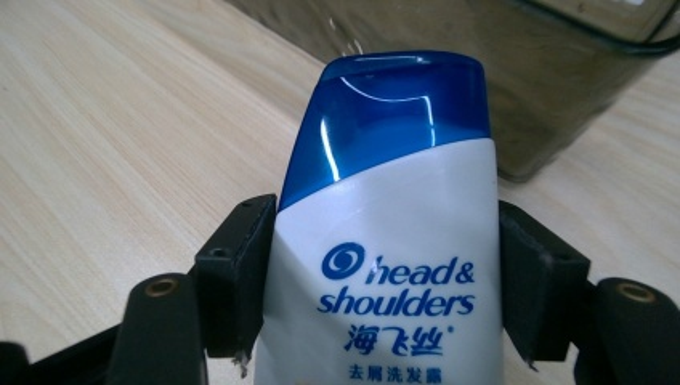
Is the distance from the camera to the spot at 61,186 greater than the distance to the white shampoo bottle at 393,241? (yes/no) yes
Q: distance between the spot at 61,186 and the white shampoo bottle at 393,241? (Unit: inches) 7.1
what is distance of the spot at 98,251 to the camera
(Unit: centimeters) 15.7
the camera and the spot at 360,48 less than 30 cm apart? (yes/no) yes
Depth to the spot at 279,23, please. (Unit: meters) 0.176
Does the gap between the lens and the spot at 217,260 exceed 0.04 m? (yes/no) yes
